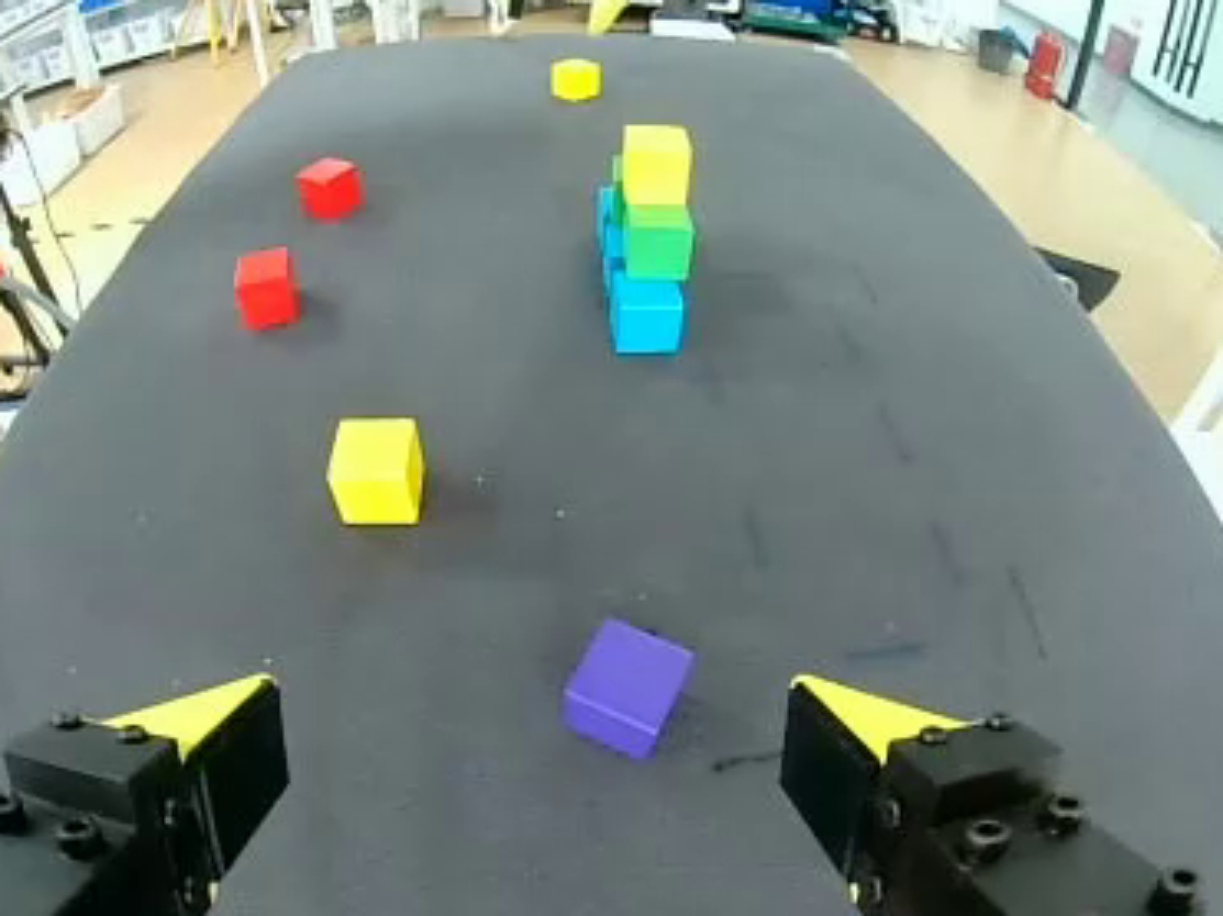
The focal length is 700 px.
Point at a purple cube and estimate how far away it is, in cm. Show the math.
Location: (627, 683)
Endpoints: (576, 663), (671, 711)
Size in pixels = sqrt((671 - 576)^2 + (711 - 663)^2) = 106 px
Physical size ≈ 3.1 cm
Depth = focal length * physical size / size in pixels = 700 * 3.1 / 106 = 20.5 cm
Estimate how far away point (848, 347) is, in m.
0.340
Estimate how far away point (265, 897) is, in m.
0.169
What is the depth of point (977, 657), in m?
0.221
